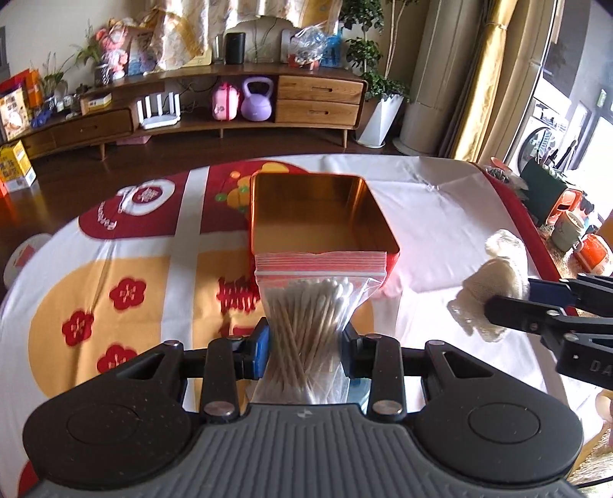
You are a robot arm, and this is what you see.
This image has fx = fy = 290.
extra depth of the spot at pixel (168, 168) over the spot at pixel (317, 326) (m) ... 1.26
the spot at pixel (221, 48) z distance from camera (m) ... 1.35
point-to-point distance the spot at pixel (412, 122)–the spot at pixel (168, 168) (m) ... 1.56
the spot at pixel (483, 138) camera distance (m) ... 1.48
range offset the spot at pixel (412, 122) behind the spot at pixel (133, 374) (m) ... 1.62
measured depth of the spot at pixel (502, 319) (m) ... 0.15
